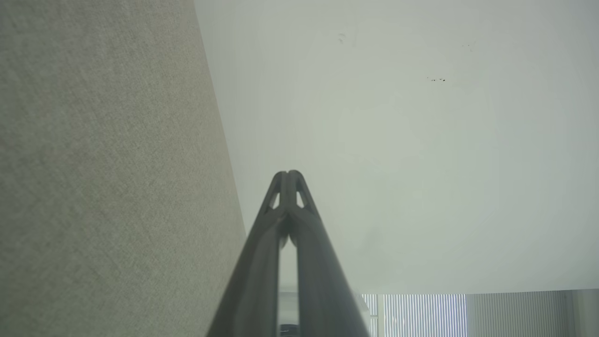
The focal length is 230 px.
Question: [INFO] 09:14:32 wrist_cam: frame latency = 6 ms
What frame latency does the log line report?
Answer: 6 ms

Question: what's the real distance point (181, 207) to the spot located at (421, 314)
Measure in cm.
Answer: Approx. 121.3 cm.

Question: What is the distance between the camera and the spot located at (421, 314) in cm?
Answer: Approx. 100.6 cm.

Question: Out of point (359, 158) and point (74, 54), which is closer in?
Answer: Point (74, 54).

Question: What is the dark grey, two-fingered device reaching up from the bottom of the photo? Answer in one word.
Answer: Gripper

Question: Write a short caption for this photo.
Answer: Grey gripper beside a plain pale wall

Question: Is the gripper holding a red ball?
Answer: No, there's no red ball.

